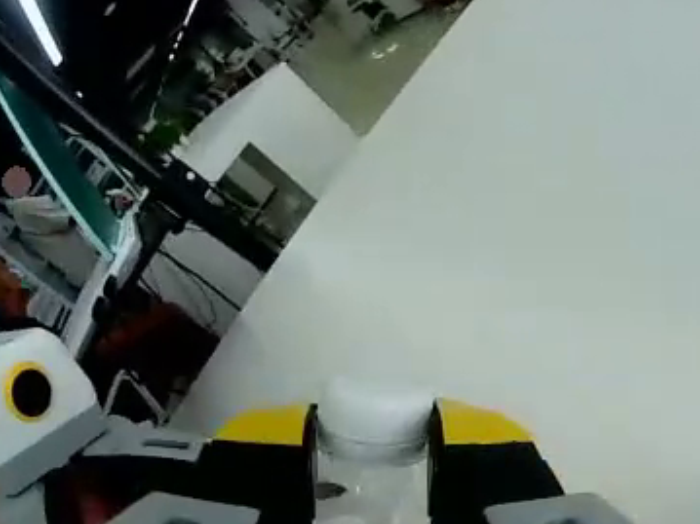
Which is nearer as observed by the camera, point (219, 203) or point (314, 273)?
point (314, 273)

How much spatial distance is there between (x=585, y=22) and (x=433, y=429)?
0.40m

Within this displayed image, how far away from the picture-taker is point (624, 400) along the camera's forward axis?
0.469 feet

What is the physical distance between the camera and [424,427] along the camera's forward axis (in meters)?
0.11

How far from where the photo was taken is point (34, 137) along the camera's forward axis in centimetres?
28.7

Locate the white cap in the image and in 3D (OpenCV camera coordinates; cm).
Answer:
[375, 413], at (0.6, 4.1, 10.5)

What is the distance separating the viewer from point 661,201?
0.17 m

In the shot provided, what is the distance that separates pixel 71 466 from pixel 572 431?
9.25 inches

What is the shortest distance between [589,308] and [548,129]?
6.10 inches

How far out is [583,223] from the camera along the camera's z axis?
0.685 ft

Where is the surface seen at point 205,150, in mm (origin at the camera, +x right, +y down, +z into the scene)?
(-655, -490, 1728)

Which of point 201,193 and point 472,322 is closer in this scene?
point 472,322

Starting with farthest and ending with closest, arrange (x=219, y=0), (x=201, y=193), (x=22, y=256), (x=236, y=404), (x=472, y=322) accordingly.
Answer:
(x=219, y=0)
(x=22, y=256)
(x=201, y=193)
(x=236, y=404)
(x=472, y=322)

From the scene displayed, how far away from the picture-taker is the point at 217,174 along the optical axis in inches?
66.15

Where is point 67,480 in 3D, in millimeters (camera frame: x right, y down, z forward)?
(-139, 110, 145)

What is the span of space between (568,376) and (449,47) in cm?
46.7

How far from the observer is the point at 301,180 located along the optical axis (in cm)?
184.3

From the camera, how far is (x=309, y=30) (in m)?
4.66
